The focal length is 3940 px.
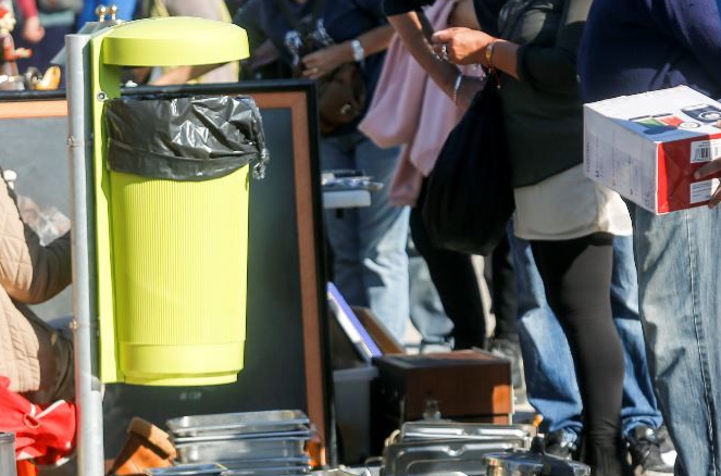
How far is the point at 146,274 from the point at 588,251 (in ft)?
5.17

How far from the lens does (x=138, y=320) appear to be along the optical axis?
498 inches

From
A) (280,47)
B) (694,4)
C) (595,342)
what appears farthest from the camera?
(280,47)

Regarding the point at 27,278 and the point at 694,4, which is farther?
the point at 27,278

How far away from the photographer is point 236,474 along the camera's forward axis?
12.9 metres

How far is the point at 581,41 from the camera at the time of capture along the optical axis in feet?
38.8

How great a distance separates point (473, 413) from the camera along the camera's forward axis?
47.2 feet

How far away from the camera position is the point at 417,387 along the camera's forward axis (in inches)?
557

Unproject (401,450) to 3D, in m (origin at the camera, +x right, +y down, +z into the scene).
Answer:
(0.14, 0.71, 13.20)

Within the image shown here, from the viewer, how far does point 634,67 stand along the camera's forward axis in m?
11.2

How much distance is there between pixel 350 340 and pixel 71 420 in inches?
99.9

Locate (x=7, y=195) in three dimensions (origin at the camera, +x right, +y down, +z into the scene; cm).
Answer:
(-119, -15, 1326)

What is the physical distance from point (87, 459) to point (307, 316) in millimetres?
1687

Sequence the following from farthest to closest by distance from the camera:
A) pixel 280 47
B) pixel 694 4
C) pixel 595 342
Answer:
1. pixel 280 47
2. pixel 595 342
3. pixel 694 4

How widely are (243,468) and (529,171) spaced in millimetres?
1402

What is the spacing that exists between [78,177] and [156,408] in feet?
5.62

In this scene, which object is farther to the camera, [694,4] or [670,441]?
[670,441]

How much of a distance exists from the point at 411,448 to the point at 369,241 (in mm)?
4576

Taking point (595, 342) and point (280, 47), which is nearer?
point (595, 342)

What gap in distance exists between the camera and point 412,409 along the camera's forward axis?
14208mm

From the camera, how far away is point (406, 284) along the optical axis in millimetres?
18071

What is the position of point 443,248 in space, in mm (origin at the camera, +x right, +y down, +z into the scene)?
(307, 38, 14622)

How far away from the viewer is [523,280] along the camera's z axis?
14407 millimetres
